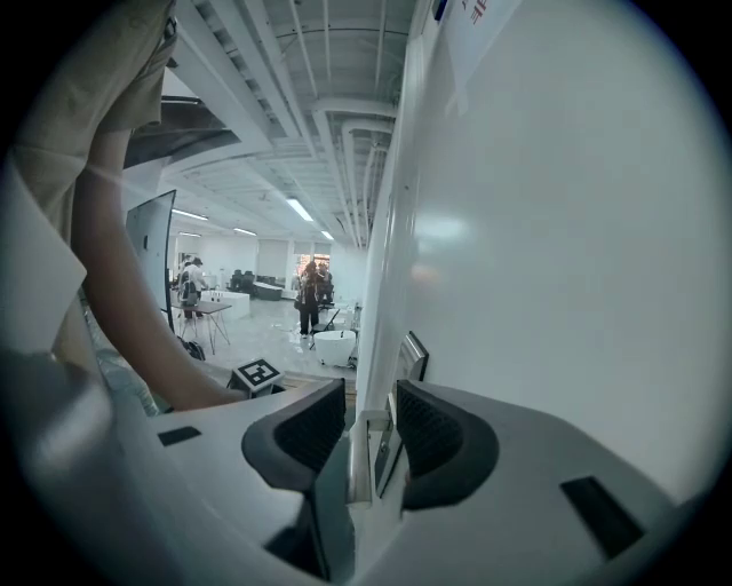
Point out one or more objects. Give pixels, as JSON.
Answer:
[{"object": "handle", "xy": [363, 459]}]

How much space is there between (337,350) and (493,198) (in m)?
2.756

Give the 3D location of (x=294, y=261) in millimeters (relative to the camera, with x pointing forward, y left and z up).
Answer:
(4153, 1891, 918)

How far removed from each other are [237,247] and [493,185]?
5.197 m

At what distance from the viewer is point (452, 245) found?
143 mm

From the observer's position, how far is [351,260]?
14.617 ft

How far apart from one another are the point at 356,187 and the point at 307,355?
268.3 centimetres

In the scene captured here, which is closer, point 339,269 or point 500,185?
point 500,185

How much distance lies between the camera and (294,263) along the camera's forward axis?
13.646ft

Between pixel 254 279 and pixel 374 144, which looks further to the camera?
pixel 254 279

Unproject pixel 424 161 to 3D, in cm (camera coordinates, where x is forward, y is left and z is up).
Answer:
(22.1, -8.7, 21.1)

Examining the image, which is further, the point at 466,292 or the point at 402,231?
the point at 402,231

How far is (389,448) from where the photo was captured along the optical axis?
0.202 meters

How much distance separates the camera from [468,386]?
100mm

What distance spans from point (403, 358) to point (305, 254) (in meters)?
4.453

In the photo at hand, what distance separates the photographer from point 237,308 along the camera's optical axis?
3593 millimetres

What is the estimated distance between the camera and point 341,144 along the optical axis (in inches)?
45.31

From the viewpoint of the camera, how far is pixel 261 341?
2.920 m
